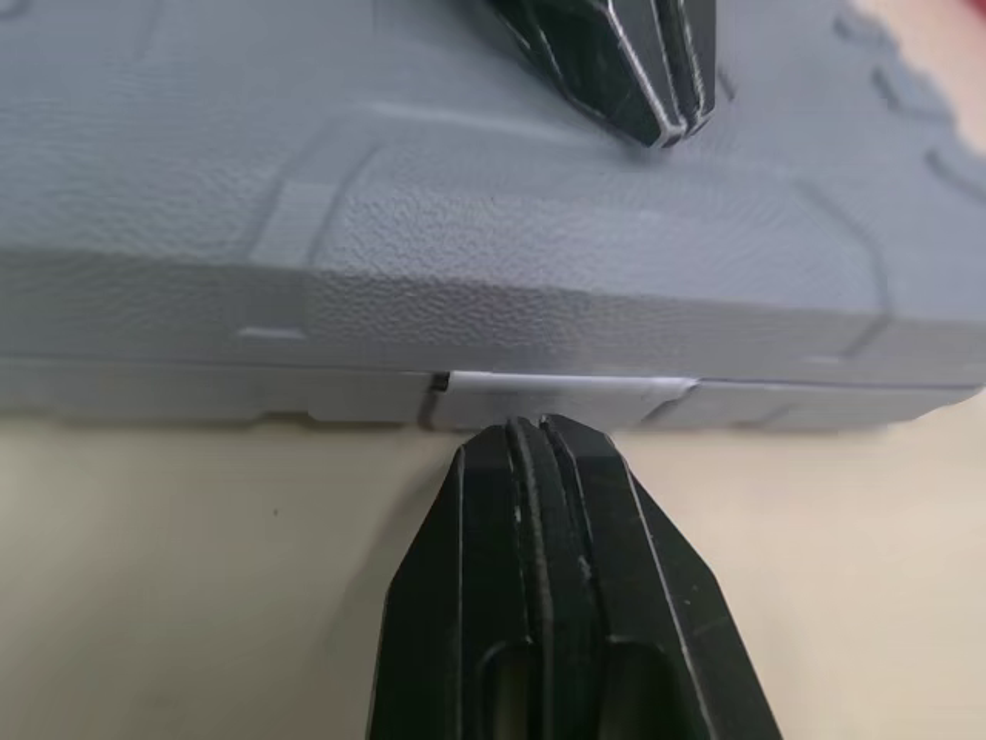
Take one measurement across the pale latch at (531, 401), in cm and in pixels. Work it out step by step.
Physical span ≈ 4.2 cm
Endpoints: (429, 401), (672, 401)
Span in the image = 672 - 429 = 243 px
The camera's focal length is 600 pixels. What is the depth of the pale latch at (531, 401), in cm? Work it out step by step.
Depth = focal length * physical span / span in the image = 600 * 4.2 / 243 = 10.4 cm
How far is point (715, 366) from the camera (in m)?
0.099
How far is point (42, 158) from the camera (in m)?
0.065
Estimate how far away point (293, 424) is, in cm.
10.5
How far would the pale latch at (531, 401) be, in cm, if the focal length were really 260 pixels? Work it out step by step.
Depth = focal length * physical span / span in the image = 260 * 4.2 / 243 = 4.5 cm
